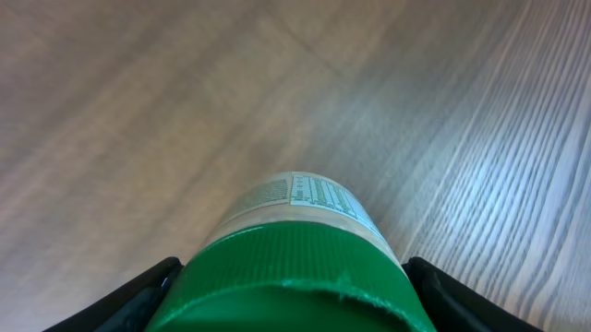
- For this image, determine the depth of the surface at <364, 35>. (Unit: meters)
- roughly 0.292 m
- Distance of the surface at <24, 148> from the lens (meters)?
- roughly 0.206 m
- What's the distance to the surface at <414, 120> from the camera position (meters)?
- roughly 0.282 m
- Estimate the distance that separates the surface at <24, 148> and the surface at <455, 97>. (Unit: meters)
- roughly 0.366 m
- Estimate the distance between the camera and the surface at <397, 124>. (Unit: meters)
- roughly 0.277 m
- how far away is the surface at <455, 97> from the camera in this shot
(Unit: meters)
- roughly 0.300 m
